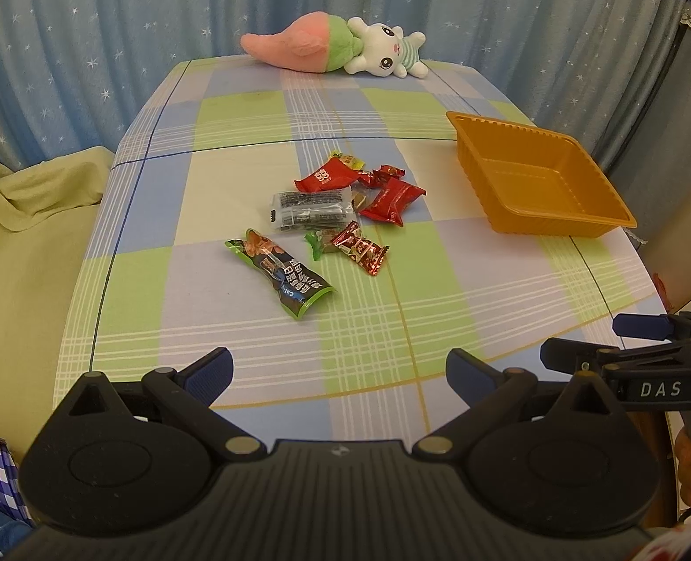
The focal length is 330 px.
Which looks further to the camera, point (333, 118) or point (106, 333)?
point (333, 118)

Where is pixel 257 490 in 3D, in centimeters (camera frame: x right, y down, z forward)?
(-1.5, 3.7, 4.8)

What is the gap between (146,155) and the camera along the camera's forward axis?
39.9 cm

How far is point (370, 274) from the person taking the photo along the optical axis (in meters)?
0.325

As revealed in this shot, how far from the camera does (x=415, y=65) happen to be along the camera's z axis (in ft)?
1.980

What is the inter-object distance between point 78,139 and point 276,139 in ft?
2.898

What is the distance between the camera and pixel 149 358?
0.826 ft

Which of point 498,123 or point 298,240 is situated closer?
point 298,240

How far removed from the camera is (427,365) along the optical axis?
0.279 m

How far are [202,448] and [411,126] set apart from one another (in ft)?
1.772

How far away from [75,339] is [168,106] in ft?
1.465

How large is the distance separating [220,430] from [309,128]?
47.3 centimetres

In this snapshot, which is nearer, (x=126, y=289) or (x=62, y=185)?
(x=126, y=289)

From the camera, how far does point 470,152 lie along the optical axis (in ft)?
1.274

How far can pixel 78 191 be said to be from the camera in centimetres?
71.9

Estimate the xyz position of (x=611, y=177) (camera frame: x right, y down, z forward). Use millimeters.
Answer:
(1214, -456, 1072)

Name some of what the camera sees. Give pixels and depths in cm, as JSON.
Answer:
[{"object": "empty orange tray", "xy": [564, 222], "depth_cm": 35.0}, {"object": "grey packet", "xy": [312, 210], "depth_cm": 33.3}, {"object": "small red candy", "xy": [360, 249], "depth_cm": 32.2}, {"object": "pink-and-white plush toy", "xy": [330, 50], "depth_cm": 51.1}, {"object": "table", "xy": [458, 292], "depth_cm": 32.5}, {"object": "green-and-black packet", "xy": [282, 273], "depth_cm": 29.3}]

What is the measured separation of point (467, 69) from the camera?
72.5 cm
